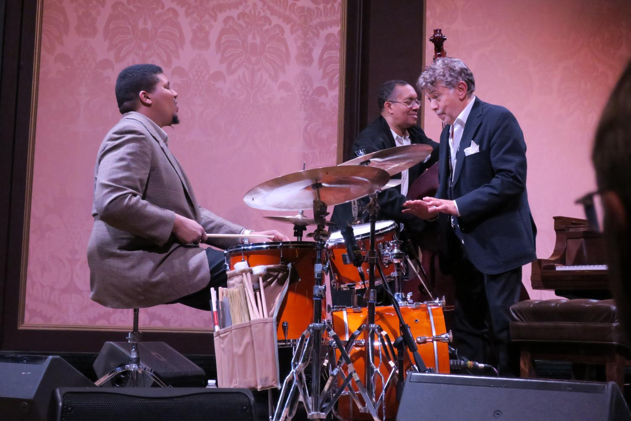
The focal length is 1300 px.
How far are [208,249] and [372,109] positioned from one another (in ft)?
10.3

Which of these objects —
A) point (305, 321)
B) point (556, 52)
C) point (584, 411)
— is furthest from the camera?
point (556, 52)

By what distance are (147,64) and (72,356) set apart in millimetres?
2631

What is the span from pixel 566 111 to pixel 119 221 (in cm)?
539

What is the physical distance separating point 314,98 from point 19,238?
226 cm

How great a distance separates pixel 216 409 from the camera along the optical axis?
127 inches

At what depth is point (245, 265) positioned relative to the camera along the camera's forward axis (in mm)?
4918

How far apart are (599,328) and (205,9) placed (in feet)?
14.2

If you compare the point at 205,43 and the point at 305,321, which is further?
the point at 205,43

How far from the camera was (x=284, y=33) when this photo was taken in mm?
9172

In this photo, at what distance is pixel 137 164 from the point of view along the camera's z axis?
546cm

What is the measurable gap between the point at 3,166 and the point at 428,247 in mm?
2986

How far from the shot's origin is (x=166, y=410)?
3162 mm

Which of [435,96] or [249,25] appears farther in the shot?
[249,25]

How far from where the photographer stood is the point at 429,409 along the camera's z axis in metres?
3.27

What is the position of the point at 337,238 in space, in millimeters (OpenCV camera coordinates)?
(96, 120, 5652)

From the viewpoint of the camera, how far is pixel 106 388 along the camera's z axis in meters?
3.19

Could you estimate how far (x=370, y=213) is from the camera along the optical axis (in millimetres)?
5207

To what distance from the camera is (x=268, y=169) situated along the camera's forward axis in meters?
9.05

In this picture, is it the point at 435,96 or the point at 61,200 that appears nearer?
the point at 435,96

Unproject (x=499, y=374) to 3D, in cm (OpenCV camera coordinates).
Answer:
(87, 77, 614)

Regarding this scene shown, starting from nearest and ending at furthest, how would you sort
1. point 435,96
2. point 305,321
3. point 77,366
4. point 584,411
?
1. point 584,411
2. point 305,321
3. point 435,96
4. point 77,366

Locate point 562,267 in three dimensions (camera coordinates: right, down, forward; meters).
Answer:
(1.43, 0.33, 7.55)
